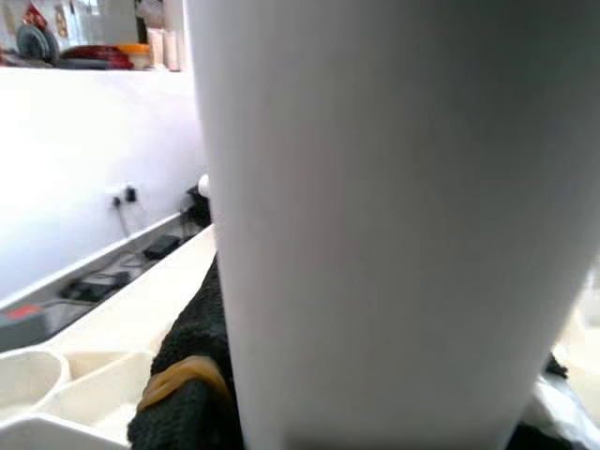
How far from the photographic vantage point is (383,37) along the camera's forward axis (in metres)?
0.04

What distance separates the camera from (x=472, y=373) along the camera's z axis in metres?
0.05

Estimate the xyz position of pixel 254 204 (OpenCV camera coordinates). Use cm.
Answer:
(-0.6, -0.2, 5.2)

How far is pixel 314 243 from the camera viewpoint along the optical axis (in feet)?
0.16

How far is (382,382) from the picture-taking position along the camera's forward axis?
0.05 metres

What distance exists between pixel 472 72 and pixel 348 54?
1.4cm

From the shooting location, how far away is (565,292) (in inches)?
2.03

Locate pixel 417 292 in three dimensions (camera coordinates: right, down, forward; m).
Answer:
(0.015, 0.009, 0.048)

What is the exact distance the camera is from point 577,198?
4.6cm

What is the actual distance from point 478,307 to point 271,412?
0.04 metres

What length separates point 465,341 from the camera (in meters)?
0.05

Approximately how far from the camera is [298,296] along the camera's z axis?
0.166 feet

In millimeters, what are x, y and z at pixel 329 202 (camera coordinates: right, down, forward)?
(4, -2, 47)

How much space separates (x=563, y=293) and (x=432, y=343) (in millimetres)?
19

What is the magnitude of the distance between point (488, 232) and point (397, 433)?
33 millimetres

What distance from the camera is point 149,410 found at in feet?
0.23

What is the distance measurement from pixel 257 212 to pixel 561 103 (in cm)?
3.8

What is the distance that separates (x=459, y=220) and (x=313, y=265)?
1.9cm
